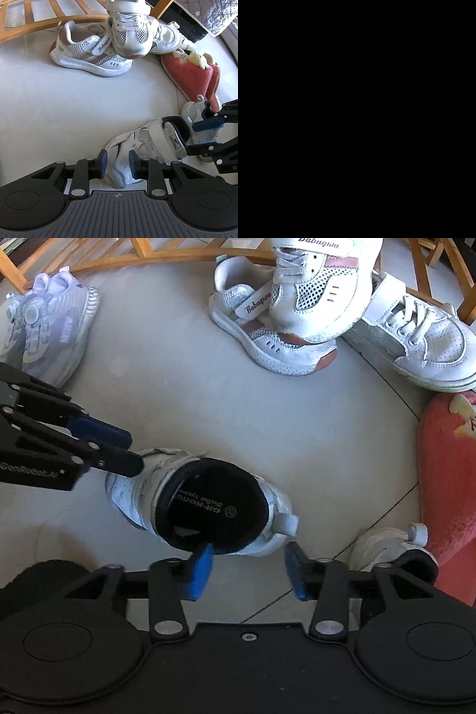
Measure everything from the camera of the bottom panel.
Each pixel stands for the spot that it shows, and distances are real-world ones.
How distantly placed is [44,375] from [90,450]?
0.238 m

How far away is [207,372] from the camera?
0.278 m

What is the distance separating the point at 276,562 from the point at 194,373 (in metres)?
0.210

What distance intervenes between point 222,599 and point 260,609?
0.034 meters

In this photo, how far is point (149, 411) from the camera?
27.9 cm

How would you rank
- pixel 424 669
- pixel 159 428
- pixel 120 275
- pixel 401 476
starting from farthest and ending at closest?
pixel 120 275 > pixel 159 428 > pixel 401 476 > pixel 424 669

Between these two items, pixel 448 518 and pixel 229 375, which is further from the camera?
pixel 229 375

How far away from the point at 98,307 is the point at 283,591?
0.491m

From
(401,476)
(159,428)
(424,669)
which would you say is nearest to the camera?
(424,669)

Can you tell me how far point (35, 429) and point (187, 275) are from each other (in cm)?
34.6

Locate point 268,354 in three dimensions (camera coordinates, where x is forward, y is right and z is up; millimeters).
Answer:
(248, 28, 119)

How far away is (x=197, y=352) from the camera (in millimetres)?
287

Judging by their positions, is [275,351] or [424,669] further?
[275,351]

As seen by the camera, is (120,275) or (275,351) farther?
(120,275)

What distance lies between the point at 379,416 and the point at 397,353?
0.216 ft

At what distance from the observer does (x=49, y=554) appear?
0.874 feet

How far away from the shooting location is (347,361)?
0.256 m

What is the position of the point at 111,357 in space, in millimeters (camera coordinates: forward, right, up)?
(313, -170, 158)

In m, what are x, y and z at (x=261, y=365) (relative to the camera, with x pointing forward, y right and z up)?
(0.265, 0.024, 0.114)

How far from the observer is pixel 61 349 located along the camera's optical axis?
0.292m

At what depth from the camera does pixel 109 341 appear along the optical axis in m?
0.322

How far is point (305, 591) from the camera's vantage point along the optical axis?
0.324ft

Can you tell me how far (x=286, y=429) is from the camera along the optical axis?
249 millimetres
